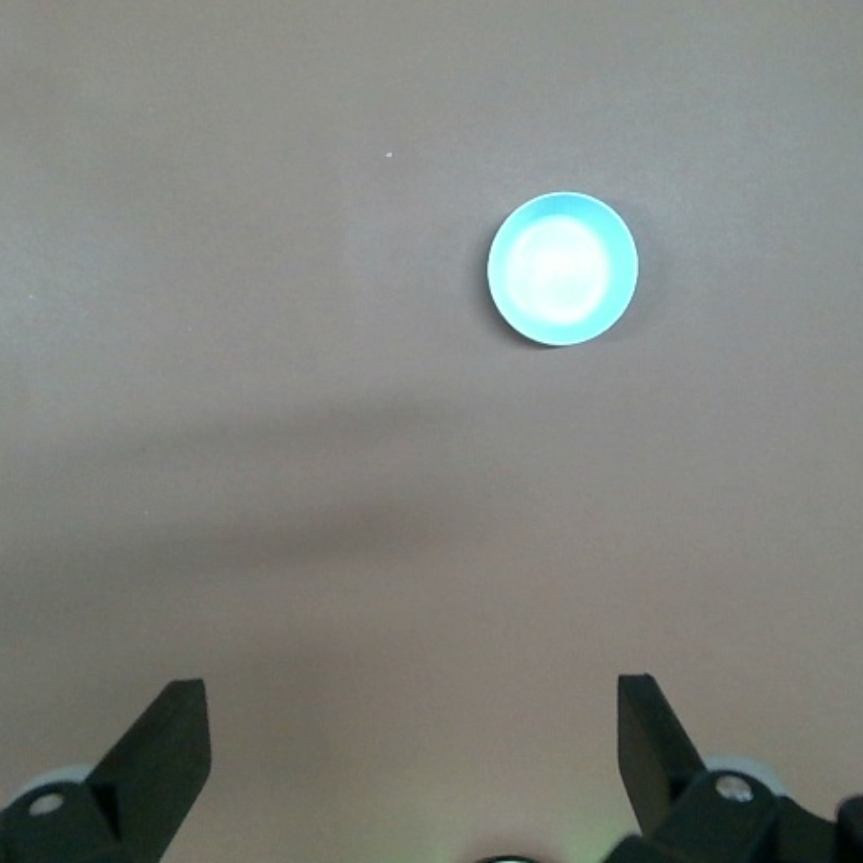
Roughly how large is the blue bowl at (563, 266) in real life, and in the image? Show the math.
Actual size ≈ 12.5 cm
Edges: (562, 193), (562, 346)
Apparent size = 346 - 193 = 153 px
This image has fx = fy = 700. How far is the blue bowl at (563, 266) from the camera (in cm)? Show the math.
Distance from the camera = focal length * actual size / apparent size = 700 * 12.5 / 153 = 57.2 cm
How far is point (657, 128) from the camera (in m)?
0.576
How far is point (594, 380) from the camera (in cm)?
61.6
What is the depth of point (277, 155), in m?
0.587
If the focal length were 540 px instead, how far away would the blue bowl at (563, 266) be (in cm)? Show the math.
Distance from the camera = focal length * actual size / apparent size = 540 * 12.5 / 153 = 44.1 cm
